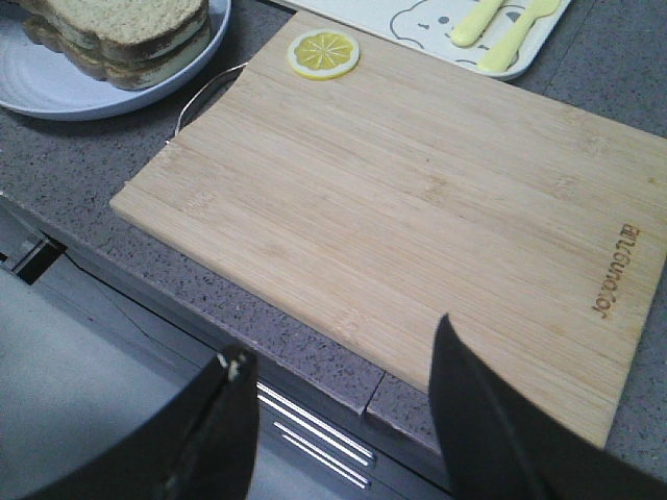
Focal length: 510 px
delta to the plate seen at [43, 85] (gripper frame):
Left 25 centimetres; up 4 centimetres; forward 35 centimetres.
distance, fingertips to the light wooden cutting board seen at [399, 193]:
24 centimetres.
sideways move to the sandwich:
Left 15 centimetres.
